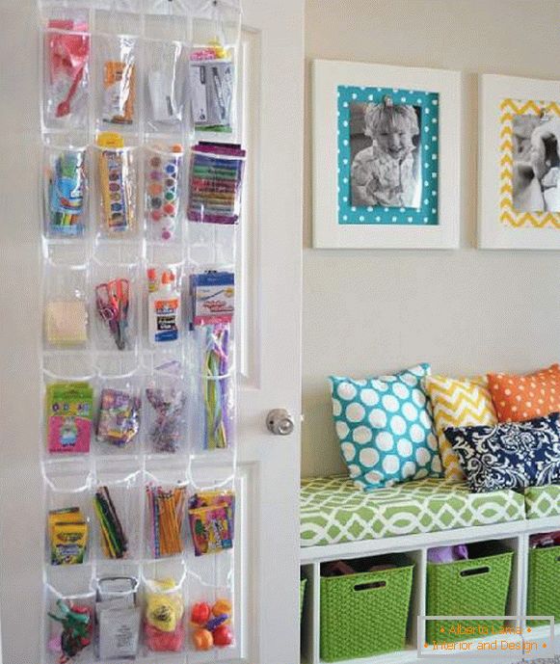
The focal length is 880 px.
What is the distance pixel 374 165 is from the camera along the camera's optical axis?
3.03 meters

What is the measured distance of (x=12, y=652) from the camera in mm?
2057

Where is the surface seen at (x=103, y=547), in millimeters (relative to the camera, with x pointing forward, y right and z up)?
(2078, -419, -512)

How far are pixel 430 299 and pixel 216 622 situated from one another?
1.49 metres

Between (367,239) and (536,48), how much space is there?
3.34ft

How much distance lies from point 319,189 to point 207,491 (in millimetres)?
1233

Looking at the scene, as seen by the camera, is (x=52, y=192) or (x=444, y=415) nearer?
(x=52, y=192)

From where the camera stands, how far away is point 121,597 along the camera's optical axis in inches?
82.3

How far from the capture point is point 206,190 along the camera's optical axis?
81.2 inches

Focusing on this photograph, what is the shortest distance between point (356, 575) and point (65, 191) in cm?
142

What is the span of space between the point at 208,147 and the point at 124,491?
839mm

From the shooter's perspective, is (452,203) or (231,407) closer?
(231,407)

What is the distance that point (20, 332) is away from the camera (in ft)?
6.56

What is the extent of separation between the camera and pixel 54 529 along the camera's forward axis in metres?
2.03

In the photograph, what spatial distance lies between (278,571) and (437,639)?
0.75m

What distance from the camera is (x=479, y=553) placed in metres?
2.98

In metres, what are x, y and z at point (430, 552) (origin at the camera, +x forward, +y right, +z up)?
(2.79, 0.48, -0.70)

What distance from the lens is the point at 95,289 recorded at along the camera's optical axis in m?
2.04

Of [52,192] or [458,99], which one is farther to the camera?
[458,99]

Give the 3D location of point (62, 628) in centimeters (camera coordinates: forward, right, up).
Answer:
(207, -51, -70)

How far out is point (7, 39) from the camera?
6.36ft
